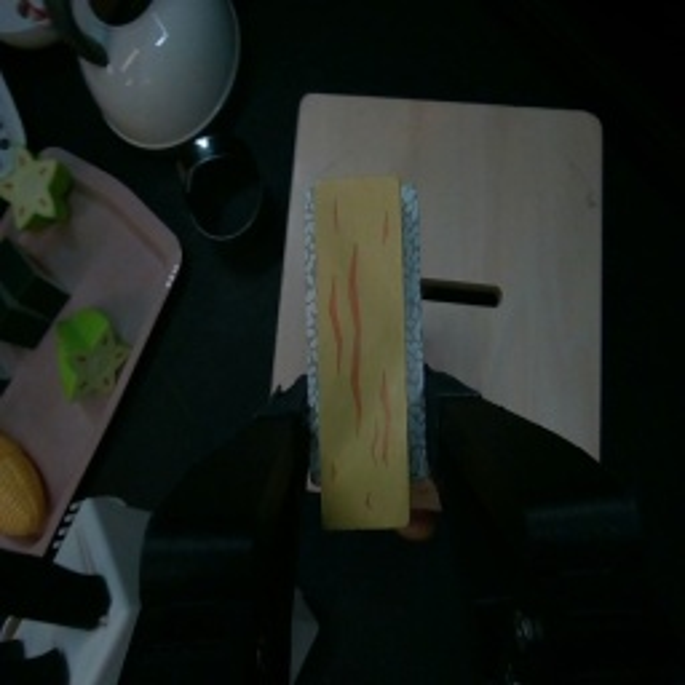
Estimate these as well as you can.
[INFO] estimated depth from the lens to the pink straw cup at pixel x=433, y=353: Pink straw cup not visible
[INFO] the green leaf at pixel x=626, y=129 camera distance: No green leaf in this image
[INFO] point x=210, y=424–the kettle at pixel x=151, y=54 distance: 233 mm
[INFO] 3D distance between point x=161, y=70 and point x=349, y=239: 323 mm
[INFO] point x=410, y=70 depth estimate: 387 mm
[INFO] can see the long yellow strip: YES
